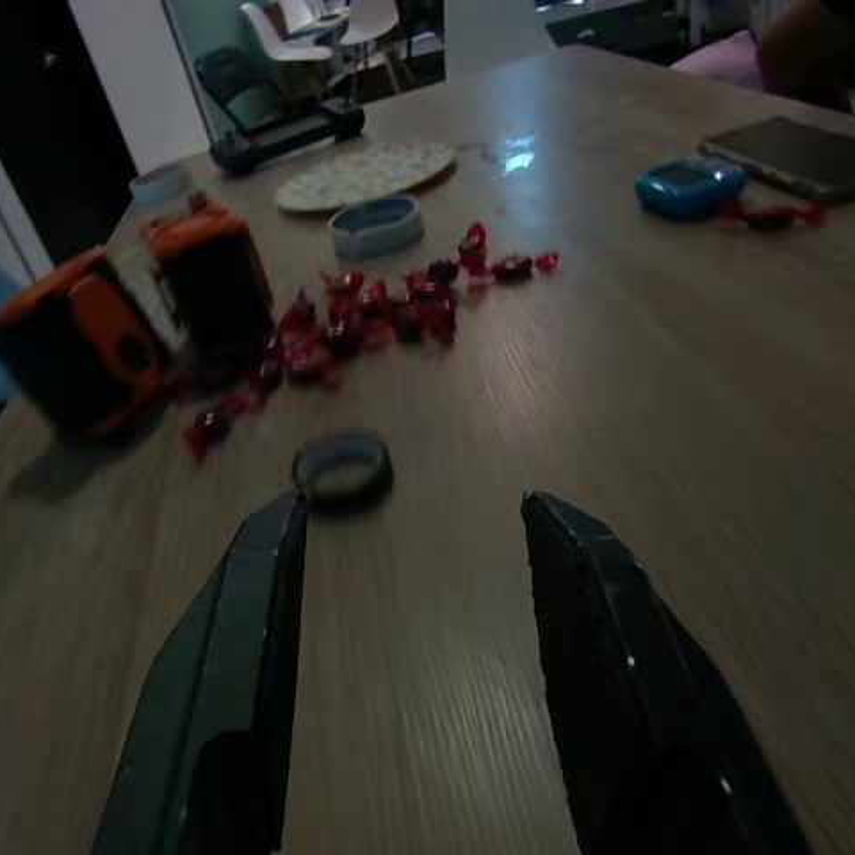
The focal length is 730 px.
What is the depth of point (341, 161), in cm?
78.4
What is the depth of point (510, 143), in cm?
70.2
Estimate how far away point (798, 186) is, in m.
0.461
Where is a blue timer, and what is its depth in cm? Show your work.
Location: (681, 187)
Edges: (636, 188), (741, 188)
Size in pixels = 741 - 636 = 105 px
Real size: about 6.6 cm
Distance = focal length * real size / size in pixels = 730 * 6.6 / 105 = 45.9 cm
